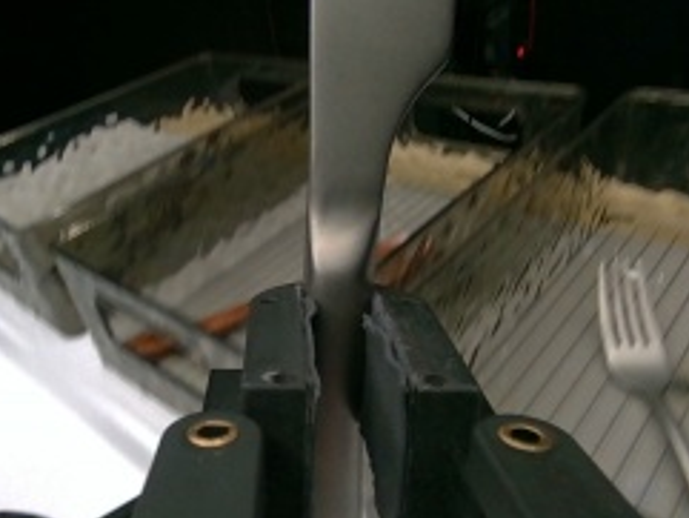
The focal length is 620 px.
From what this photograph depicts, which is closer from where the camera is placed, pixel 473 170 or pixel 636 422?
pixel 636 422

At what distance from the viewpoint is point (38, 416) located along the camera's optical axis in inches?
11.65

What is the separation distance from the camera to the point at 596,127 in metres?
0.34

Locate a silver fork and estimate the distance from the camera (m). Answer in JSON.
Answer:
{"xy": [650, 362], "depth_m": 0.283}

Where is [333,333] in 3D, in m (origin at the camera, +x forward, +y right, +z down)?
(0.088, -0.002, 0.010)

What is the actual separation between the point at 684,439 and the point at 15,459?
0.28m

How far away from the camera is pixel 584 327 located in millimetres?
311

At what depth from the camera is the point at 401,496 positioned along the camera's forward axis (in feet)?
0.24

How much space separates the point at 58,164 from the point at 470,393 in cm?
46.8

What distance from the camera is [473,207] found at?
0.28 metres

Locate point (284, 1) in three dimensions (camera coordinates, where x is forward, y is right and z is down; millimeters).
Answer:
(1434, -141, -586)

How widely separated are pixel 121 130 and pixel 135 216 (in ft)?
0.69

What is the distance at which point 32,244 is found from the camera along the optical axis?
0.31m

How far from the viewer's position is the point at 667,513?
0.739 ft

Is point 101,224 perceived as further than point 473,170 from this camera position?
No

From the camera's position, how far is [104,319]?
28.6cm

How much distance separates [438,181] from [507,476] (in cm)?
38.8

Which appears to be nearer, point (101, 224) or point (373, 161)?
point (373, 161)

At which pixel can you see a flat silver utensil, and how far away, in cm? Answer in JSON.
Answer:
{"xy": [378, 75], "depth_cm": 8.4}
